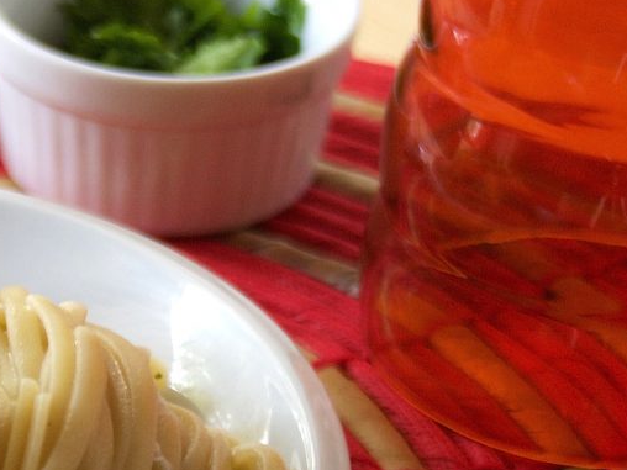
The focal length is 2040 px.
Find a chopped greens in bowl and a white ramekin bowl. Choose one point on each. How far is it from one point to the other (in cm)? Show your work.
Chopped greens in bowl: pixel (175, 25), depth ≈ 50.4 cm
White ramekin bowl: pixel (145, 111), depth ≈ 46.8 cm
Offset in the image plane ≈ 2.4 cm
Depth offset = 50.4 − 46.8 = 3.6 cm
Distance = √(offset in the image plane² + depth offset²) = √(2.4² + 3.6²) = 4.3 cm
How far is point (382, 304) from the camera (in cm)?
44.7
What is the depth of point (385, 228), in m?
0.45
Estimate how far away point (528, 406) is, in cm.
42.5
